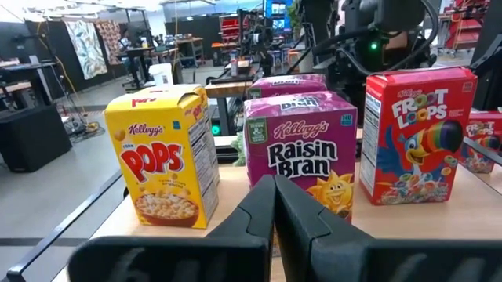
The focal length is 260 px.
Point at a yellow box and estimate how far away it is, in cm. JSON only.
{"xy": [158, 120], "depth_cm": 20.7}
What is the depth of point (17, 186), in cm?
231.8
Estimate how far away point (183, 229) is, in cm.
24.9
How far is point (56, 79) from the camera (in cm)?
373.5
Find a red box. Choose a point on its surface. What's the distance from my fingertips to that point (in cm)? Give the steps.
Where the fingertips would meet: at (276, 187), depth ~ 11.0 cm
Red box: at (419, 99), depth ~ 20.9 cm
Ahead = object depth - fingertip depth = 20.9 - 11.0 = 9.9 cm
Right of the fingertips ~ 12.8 cm
Down from the fingertips ~ -5.6 cm
Distance = sqrt(ahead**2 + right**2 + down**2) = sqrt(9.9**2 + 12.8**2 + (-5.6)**2) = 17.1 cm
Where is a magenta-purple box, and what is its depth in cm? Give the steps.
Pixel: (300, 124)
Edges: (245, 153), (354, 156)
Size in the image = sqrt((354 - 245)**2 + (156 - 153)**2) = 109 px
True size ~ 7.3 cm
Depth = focal length * true size / size in the image = 260 * 7.3 / 109 = 17.4 cm
